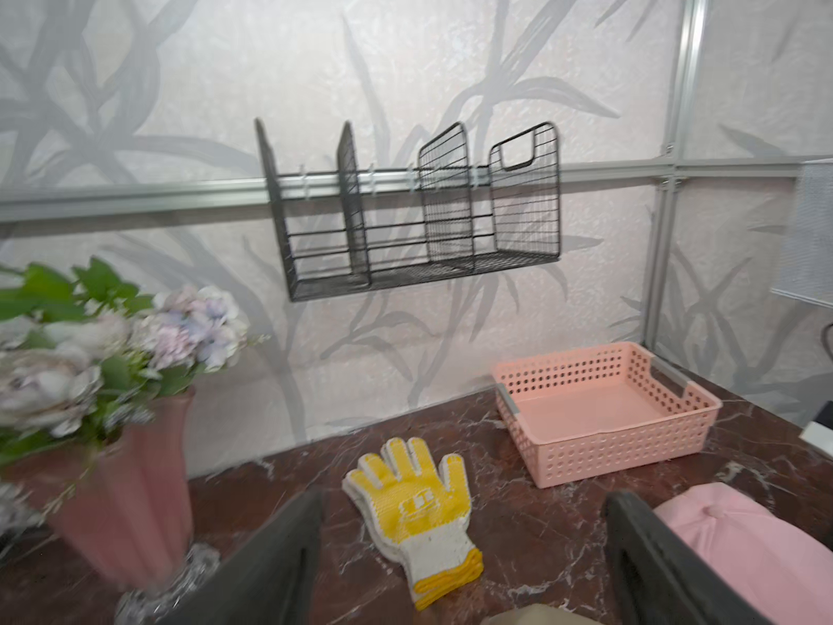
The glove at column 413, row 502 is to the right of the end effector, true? No.
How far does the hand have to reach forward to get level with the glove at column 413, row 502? The glove at column 413, row 502 is 0.242 meters ahead.
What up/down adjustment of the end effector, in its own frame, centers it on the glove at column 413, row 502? The gripper should go 0.330 meters down.
